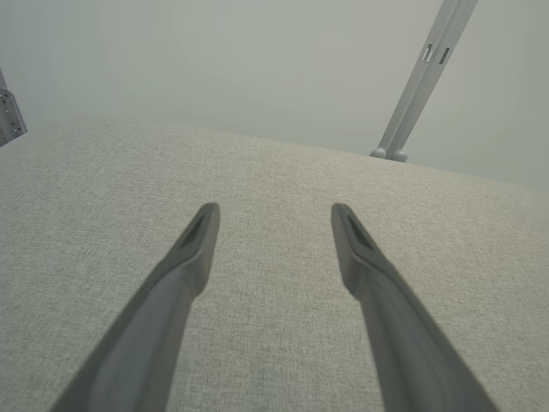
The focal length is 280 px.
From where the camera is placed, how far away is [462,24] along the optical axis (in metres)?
0.563

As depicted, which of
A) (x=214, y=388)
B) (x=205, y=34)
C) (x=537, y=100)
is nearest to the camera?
(x=214, y=388)

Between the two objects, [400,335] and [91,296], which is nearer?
[400,335]

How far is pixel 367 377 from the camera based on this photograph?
183mm

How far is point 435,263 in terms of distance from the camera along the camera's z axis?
0.263 metres

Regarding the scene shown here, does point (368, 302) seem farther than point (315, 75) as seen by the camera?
No

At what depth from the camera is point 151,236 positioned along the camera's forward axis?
23.5 centimetres

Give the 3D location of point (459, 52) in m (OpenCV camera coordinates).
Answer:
(0.412, -0.341, 0.603)

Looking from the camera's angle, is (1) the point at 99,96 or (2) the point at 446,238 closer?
(2) the point at 446,238

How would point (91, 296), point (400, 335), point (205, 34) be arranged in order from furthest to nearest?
point (205, 34) > point (91, 296) > point (400, 335)

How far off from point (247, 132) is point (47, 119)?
539 mm

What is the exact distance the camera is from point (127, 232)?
0.234 metres

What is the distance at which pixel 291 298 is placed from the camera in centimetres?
21.4

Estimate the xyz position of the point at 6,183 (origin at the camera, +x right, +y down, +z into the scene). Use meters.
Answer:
(-0.270, -0.022, 0.261)

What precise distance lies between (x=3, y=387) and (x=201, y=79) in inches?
25.14

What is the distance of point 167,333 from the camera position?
0.067 meters

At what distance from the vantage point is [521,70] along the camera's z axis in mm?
620

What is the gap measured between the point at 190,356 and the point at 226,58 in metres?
0.613

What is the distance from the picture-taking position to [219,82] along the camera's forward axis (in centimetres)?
64.6

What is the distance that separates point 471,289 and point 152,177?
1.068ft

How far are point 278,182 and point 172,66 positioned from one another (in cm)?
48.5

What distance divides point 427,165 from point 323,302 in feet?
2.385

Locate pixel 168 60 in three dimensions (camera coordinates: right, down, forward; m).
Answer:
(-0.241, -0.334, 0.613)
